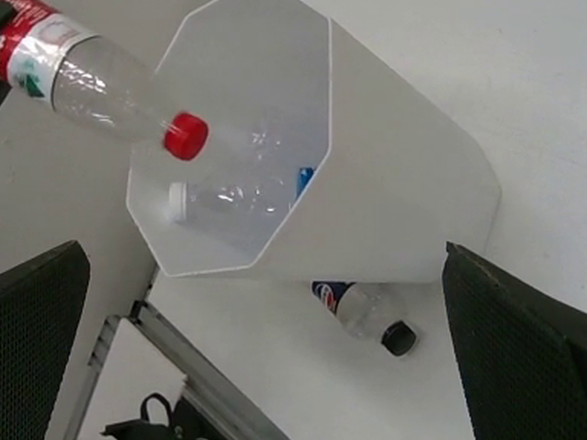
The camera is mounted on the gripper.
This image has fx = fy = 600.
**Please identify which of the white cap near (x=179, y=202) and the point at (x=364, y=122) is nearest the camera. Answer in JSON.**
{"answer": "point at (x=364, y=122)"}

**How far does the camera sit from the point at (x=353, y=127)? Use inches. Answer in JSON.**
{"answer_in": 14.3}

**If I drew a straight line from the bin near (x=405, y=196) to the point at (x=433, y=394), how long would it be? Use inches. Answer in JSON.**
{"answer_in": 9.7}

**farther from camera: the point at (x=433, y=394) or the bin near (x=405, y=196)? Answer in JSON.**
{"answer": "point at (x=433, y=394)"}

